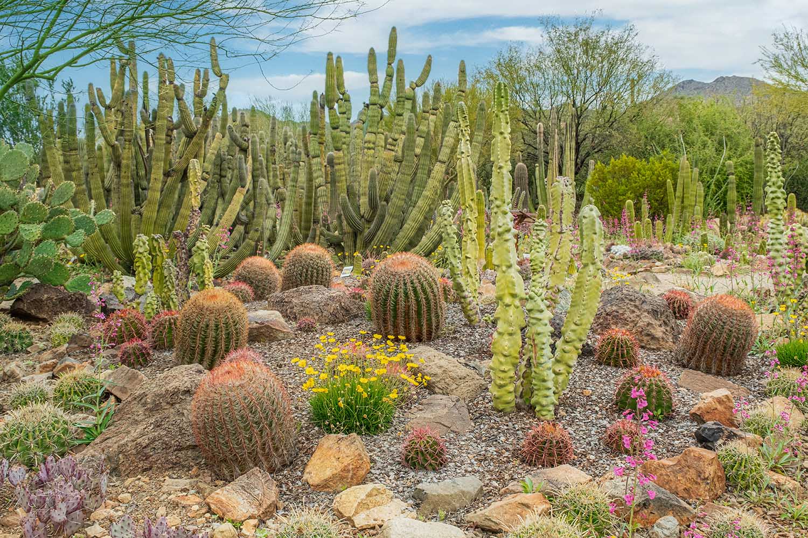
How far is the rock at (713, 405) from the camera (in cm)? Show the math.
Endpoints: (689, 412), (735, 412)
Physical span ~ 30.4 cm
Span in pixels = 735 - 689 = 46 px
Focal length ~ 640 px
Distance = focal length * physical span / span in pixels = 640 * 30.4 / 46 = 423.0 cm
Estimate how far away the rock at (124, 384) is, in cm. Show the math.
Endpoints: (134, 368), (109, 393)
Physical span ~ 25.9 cm
Span in pixels = sqrt((134 - 109)**2 + (393 - 368)**2) = 35 px
Distance = focal length * physical span / span in pixels = 640 * 25.9 / 35 = 473.6 cm
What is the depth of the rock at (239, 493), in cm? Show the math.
Endpoints: (216, 514), (274, 481)
Physical span ~ 34.0 cm
Span in pixels = sqrt((274 - 216)**2 + (514 - 481)**2) = 67 px
Distance = focal length * physical span / span in pixels = 640 * 34.0 / 67 = 324.8 cm
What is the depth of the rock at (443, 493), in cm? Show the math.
Endpoints: (413, 497), (482, 485)
Physical span ~ 36.0 cm
Span in pixels = sqrt((482 - 413)**2 + (497 - 485)**2) = 70 px
Distance = focal length * physical span / span in pixels = 640 * 36.0 / 70 = 329.1 cm
